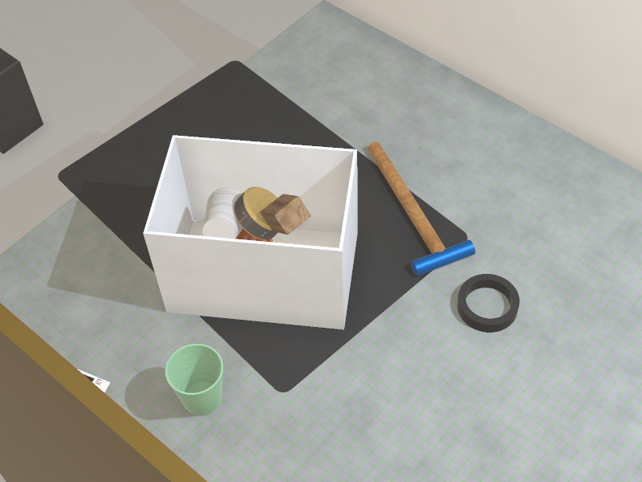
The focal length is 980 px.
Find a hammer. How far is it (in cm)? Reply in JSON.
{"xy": [419, 220], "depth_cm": 171.0}
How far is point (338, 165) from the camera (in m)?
1.581
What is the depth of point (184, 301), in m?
1.608
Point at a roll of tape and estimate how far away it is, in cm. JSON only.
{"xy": [483, 321], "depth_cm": 158.4}
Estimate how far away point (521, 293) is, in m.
1.642
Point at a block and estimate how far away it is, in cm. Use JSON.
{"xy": [286, 214], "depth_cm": 149.1}
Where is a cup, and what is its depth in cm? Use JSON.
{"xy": [221, 214], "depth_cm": 154.9}
